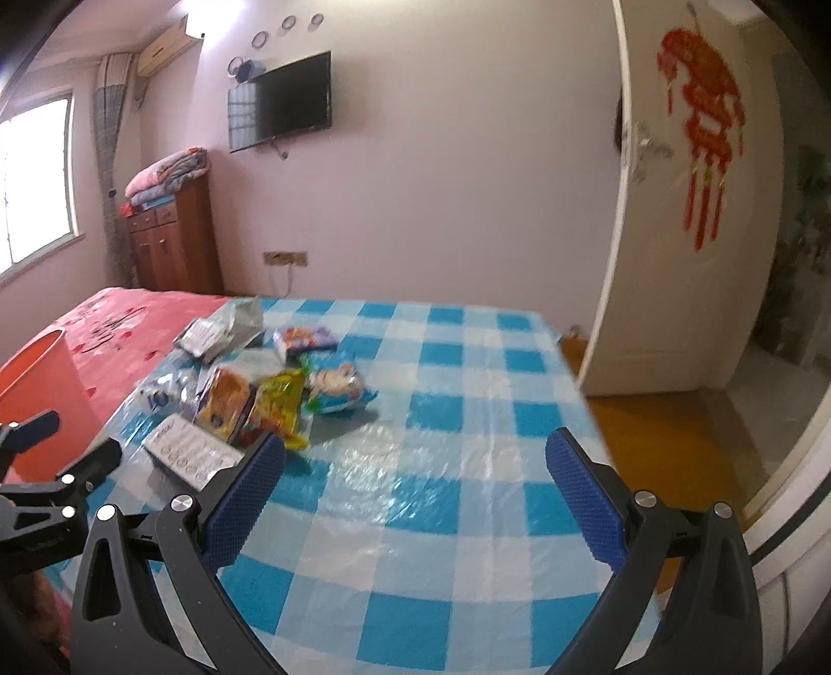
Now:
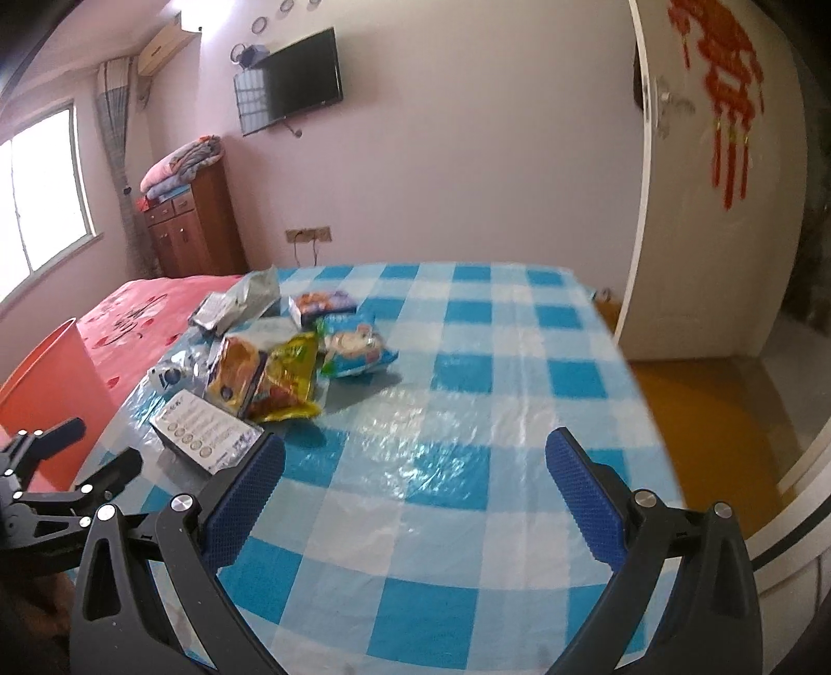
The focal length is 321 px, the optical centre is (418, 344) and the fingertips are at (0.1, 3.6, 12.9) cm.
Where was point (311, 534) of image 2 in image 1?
[301, 554]
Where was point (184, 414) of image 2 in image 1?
[176, 438]
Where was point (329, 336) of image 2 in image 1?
[314, 373]
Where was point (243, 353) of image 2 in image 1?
[233, 384]
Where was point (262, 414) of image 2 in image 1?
[251, 443]
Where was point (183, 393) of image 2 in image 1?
[174, 417]
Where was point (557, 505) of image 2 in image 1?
[520, 530]
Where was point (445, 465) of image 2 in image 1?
[420, 495]
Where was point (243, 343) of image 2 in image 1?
[233, 376]
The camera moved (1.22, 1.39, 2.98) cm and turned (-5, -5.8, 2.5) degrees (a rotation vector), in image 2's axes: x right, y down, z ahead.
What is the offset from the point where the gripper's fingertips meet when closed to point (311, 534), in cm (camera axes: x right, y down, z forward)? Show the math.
Same point in image 1: (301, 554)
Lens distortion: too large to triangulate
Depth by eye ≈ 18.1 cm
Right of the camera ≈ -7.2 cm
Down from the camera ≈ 12.9 cm
Offset = (right, down, depth) - fingertips = (-7.2, 12.9, 18.1) - (0.1, 3.6, 12.9) = (-7.3, 9.3, 5.2) cm
Between the fingers? no
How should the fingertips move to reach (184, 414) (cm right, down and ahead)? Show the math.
Same point in image 1: (176, 438)
Lens distortion: too large to triangulate
Depth by eye ≈ 22.8 cm
Right of the camera ≈ -21.2 cm
Down from the camera ≈ 6.3 cm
Offset = (right, down, depth) - fingertips = (-21.2, 6.3, 22.8) - (0.1, 3.6, 12.9) = (-21.3, 2.7, 9.9) cm
Between the fingers? no
